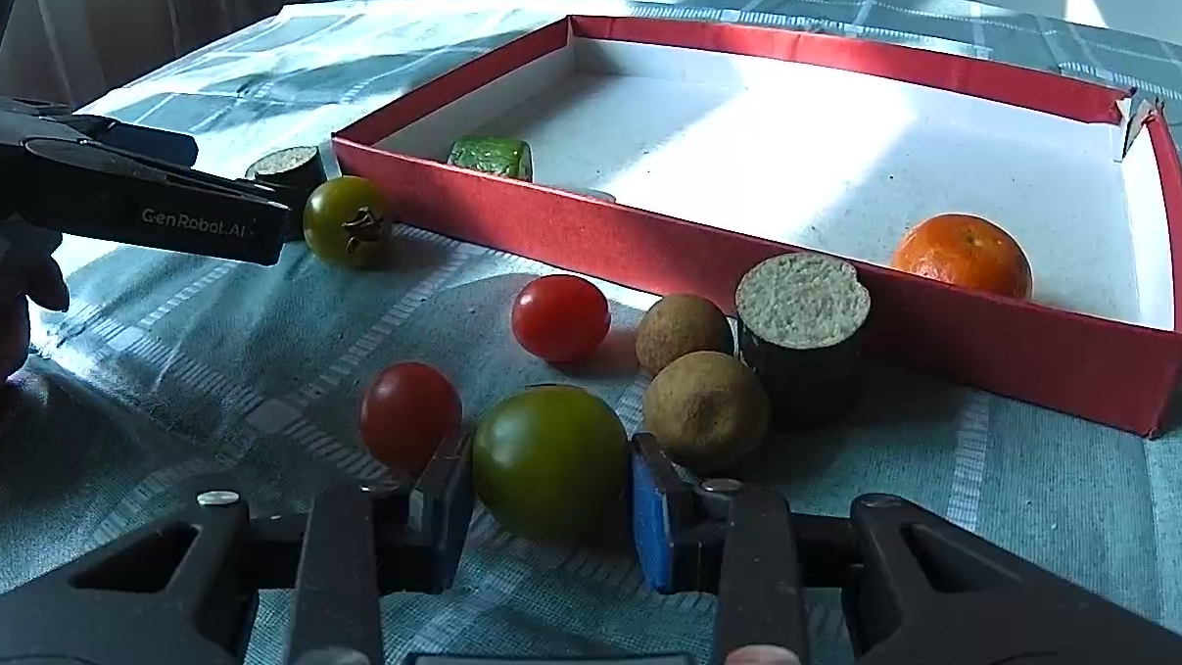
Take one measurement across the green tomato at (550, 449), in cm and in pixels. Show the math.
True span ≈ 2.9 cm
Edges: (550, 385), (550, 541)
Span in the image = 541 - 385 = 156 px
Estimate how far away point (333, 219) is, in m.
0.26
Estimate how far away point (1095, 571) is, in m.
0.12
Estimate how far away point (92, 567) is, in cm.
6.6
